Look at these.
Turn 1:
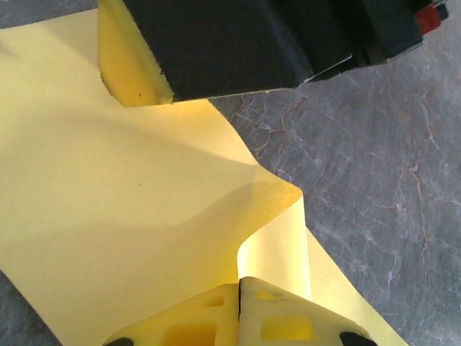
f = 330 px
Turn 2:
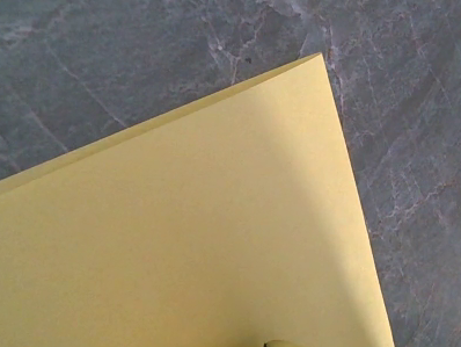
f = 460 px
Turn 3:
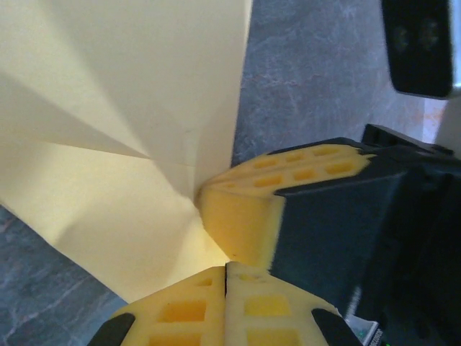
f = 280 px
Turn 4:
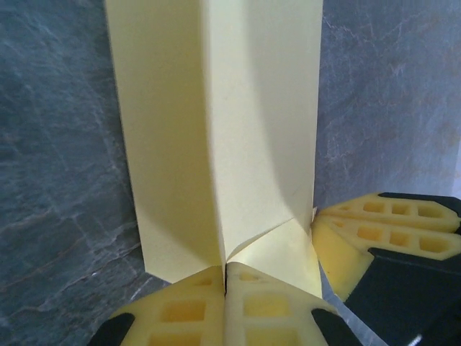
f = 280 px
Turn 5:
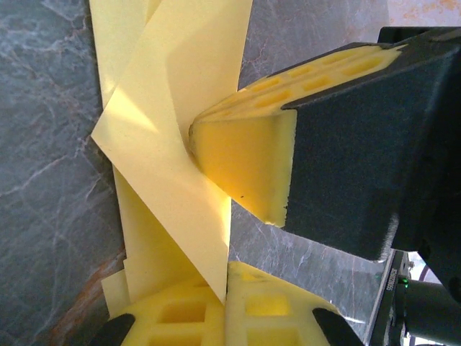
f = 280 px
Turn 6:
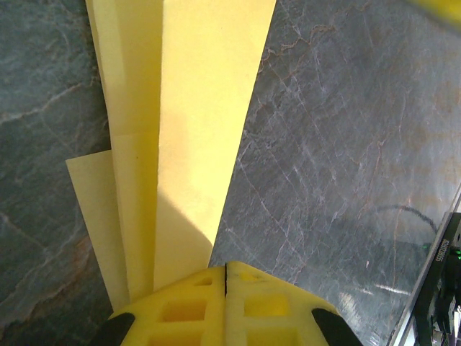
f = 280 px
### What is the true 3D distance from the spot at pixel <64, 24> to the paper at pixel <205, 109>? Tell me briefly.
I'd say 4.4 centimetres.

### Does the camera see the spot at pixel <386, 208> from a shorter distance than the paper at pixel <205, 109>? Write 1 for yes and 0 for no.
0

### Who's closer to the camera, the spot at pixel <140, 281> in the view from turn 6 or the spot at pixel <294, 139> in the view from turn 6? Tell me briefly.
The nearer one is the spot at pixel <140, 281> in the view from turn 6.

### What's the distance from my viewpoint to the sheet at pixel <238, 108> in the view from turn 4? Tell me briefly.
Estimated at 9.8 centimetres.

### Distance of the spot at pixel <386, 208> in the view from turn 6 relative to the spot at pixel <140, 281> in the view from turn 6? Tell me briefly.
~19.3 centimetres

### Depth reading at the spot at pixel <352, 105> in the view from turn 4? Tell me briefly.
17.3 centimetres.

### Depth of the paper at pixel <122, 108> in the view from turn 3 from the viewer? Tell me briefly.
Around 8.9 centimetres.

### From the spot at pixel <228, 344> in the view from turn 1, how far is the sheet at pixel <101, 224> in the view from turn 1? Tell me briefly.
~6.5 centimetres

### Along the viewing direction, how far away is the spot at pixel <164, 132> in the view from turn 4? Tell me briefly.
That's 8.1 centimetres.

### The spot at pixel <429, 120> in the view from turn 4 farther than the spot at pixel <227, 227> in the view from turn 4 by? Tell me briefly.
Something like 20.7 centimetres.

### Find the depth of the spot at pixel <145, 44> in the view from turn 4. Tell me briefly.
Maybe 7.5 centimetres.

